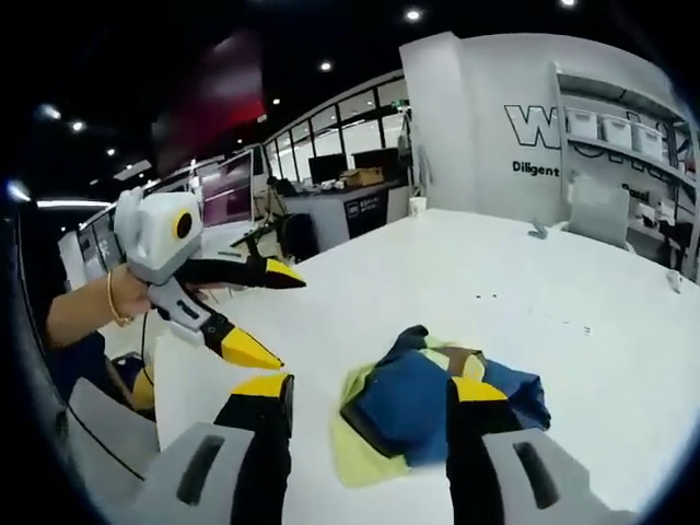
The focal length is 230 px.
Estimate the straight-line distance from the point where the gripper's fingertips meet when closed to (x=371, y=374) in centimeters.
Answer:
14.1

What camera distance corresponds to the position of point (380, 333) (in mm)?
363

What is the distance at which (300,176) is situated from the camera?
5.314 meters

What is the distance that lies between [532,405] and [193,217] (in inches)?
15.43

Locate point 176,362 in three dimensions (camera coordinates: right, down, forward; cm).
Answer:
(-37.5, 17.7, 32.9)

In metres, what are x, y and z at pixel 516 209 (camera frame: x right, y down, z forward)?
(1.675, -0.708, 2.047)

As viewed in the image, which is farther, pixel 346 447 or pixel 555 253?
pixel 555 253

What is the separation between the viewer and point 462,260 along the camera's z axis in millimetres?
539

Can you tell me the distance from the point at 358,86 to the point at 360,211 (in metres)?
2.793

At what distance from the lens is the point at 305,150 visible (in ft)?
15.897

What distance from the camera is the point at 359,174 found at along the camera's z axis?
217.7cm

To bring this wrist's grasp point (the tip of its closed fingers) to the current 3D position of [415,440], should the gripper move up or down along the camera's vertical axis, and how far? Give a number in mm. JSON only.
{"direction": "down", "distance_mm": 97}

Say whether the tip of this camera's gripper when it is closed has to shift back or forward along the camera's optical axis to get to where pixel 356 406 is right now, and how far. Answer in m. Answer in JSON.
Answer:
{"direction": "forward", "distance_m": 0.097}

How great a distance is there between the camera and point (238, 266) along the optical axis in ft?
0.685

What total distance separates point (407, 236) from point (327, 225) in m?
1.822

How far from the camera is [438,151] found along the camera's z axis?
7.311 ft

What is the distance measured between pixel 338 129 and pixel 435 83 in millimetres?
2587

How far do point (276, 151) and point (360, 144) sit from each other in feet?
10.878

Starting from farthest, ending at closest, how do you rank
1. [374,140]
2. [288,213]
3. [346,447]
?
[374,140], [288,213], [346,447]

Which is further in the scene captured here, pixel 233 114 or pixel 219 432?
pixel 233 114

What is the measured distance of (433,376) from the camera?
199 mm

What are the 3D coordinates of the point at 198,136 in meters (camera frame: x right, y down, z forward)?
(-0.496, -0.418, 0.472)

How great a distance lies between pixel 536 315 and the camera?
1.043 feet

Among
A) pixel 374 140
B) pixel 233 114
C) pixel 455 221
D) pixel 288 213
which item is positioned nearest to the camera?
pixel 233 114

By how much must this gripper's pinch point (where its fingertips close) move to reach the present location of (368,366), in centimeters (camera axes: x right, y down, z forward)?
(-0.4, 6.9, 16.8)

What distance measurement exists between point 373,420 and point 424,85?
9.571ft

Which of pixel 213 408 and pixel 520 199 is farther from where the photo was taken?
pixel 520 199
